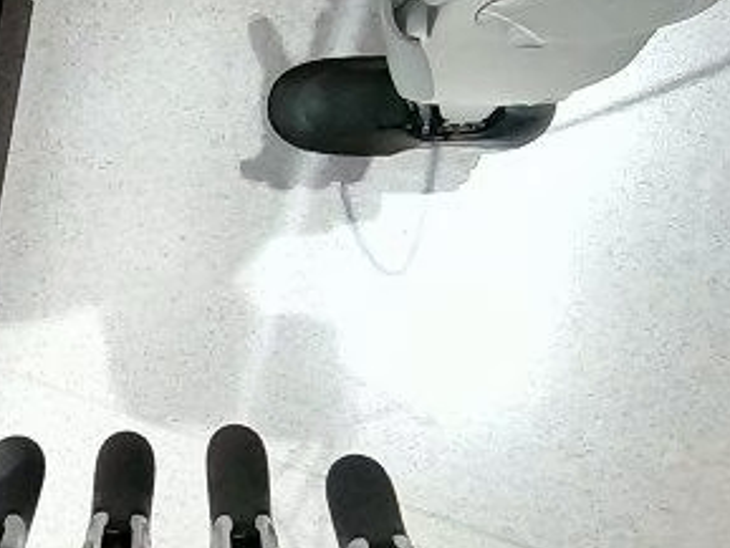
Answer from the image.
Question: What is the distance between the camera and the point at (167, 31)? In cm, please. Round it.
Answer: The point at (167, 31) sits about 59 centimetres away.

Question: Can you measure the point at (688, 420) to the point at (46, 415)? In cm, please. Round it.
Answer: 46 centimetres or so.

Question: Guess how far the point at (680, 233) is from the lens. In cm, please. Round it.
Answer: The camera is 60 centimetres from the point at (680, 233).

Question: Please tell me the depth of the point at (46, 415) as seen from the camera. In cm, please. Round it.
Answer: It's about 62 centimetres away.

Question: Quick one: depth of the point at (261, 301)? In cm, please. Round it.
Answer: About 61 centimetres from the camera.

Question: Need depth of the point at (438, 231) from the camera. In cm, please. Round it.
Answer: Close to 60 centimetres.

